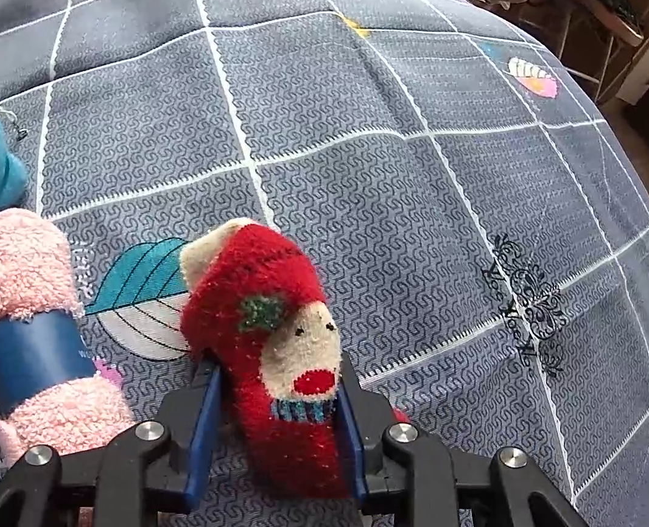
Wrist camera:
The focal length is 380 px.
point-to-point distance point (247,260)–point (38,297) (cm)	7.5
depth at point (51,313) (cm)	10.0
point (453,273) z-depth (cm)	16.5
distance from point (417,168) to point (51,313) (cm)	17.6
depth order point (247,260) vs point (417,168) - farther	point (417,168)
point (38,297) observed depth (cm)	9.7
